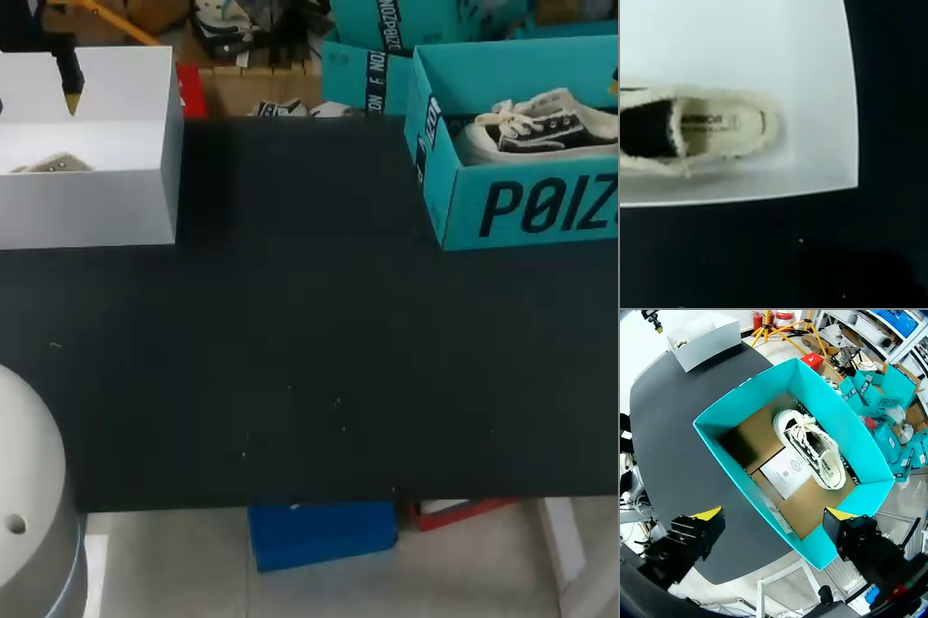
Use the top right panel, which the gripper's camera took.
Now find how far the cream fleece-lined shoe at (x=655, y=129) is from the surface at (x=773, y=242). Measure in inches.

8.0 in

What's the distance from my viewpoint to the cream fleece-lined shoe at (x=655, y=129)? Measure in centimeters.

27.3 cm

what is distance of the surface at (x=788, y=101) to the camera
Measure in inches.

14.2 in

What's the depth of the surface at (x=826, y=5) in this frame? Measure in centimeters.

24.9 cm

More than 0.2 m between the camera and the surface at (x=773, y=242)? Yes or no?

yes

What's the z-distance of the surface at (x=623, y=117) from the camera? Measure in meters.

0.259 m

